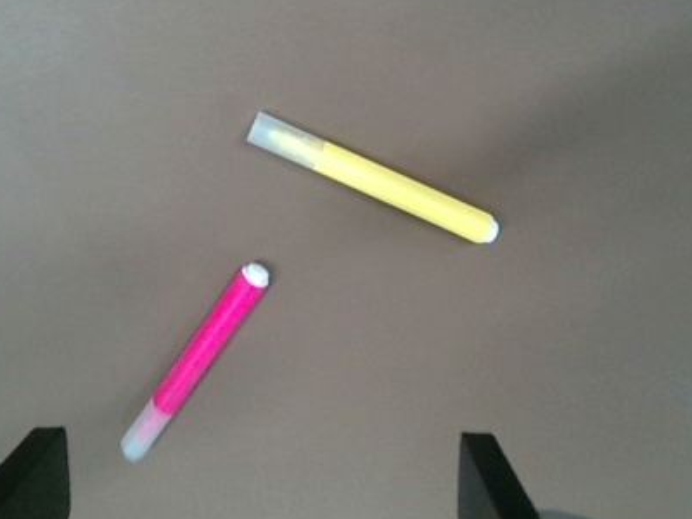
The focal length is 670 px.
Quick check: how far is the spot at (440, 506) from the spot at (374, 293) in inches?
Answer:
Straight line: 5.7 inches.
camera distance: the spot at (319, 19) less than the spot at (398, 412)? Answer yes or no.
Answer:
yes
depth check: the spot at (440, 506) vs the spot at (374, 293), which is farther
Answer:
the spot at (440, 506)
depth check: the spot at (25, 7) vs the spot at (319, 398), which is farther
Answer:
The spot at (319, 398).
